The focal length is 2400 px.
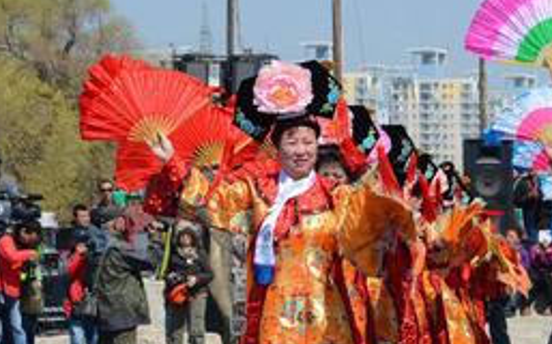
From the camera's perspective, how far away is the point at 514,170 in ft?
68.2

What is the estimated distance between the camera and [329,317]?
1000 cm

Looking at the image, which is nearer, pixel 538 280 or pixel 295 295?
pixel 295 295

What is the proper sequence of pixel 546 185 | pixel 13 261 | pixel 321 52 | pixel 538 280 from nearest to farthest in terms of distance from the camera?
pixel 546 185 < pixel 13 261 < pixel 538 280 < pixel 321 52

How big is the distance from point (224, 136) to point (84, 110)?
0.78 m

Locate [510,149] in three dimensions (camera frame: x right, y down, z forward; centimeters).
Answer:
(197, -19, 2024)

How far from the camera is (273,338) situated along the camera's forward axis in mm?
9960

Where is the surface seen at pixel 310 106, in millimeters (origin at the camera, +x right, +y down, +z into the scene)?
(145, -276, 10155)

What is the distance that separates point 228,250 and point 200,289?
255 cm

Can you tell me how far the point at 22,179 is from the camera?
5410cm

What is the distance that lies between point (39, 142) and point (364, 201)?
45935 mm

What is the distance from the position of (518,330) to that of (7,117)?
23.9 meters

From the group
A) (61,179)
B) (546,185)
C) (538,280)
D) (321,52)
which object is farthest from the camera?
(61,179)

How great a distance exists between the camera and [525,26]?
13.1 metres

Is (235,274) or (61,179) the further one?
(61,179)

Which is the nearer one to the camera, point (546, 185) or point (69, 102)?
point (546, 185)

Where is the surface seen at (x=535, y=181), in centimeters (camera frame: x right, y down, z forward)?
(172, 7, 1589)

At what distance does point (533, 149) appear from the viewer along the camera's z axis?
19.7 meters

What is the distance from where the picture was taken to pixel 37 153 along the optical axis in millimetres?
55448

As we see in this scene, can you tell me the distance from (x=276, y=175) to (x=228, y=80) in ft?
44.6

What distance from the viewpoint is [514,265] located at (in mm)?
18655

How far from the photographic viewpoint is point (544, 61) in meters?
11.4

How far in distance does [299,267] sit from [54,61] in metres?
50.1
